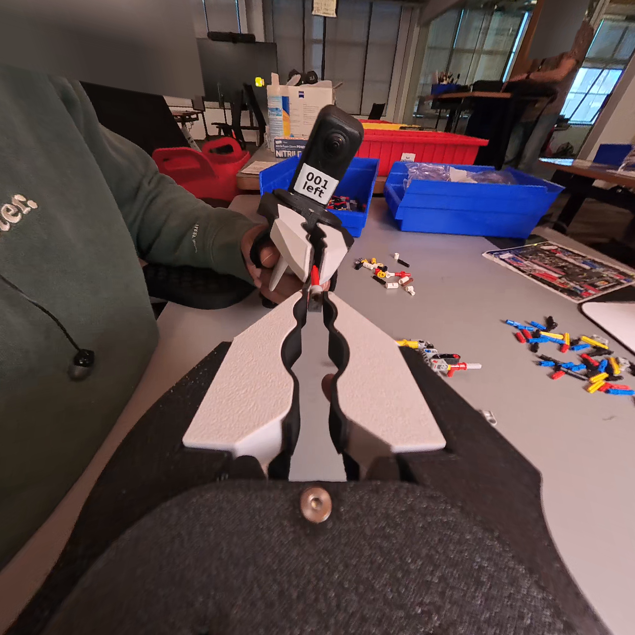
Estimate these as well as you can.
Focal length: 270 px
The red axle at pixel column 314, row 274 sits 167mm from the camera.
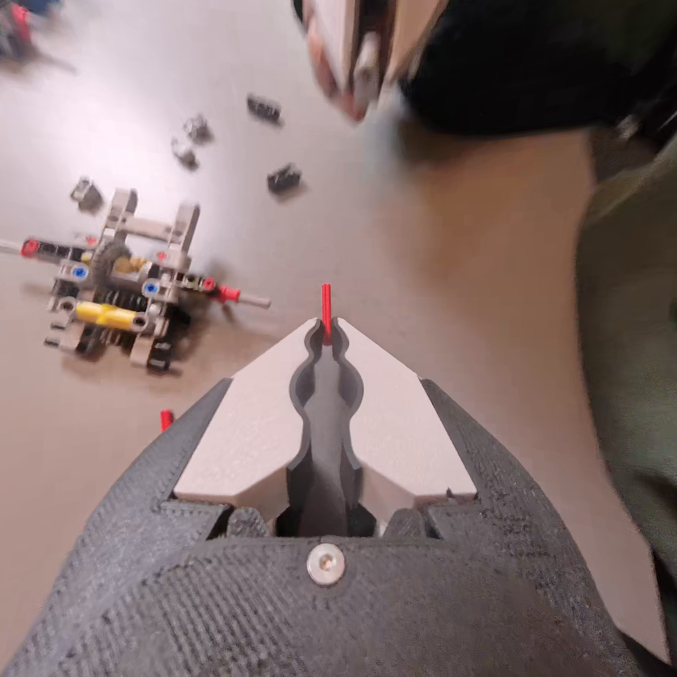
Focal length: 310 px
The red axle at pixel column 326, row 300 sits 155mm from the camera.
